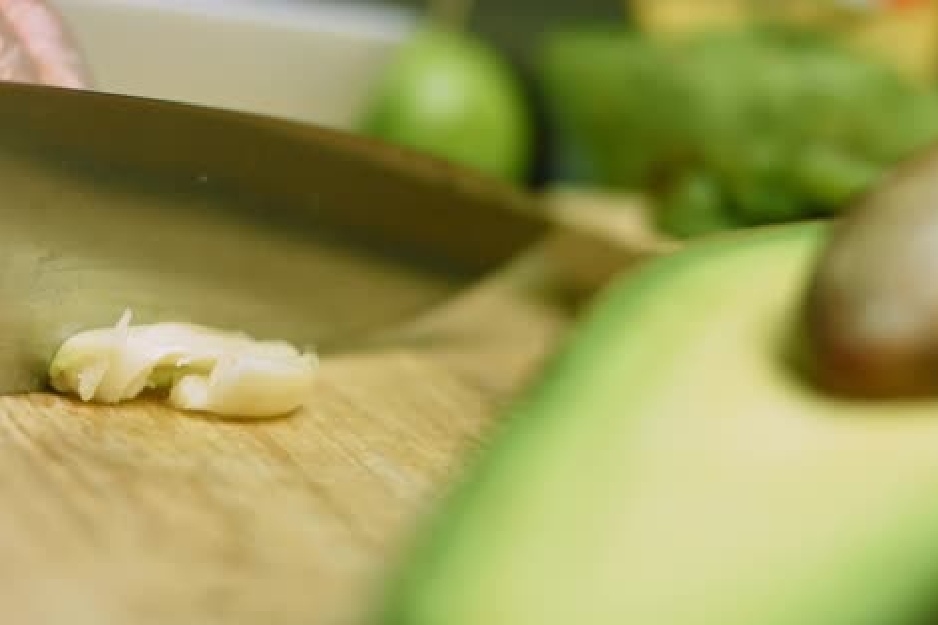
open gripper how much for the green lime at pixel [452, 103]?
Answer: 43 mm
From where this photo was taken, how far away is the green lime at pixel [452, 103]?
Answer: 500 mm
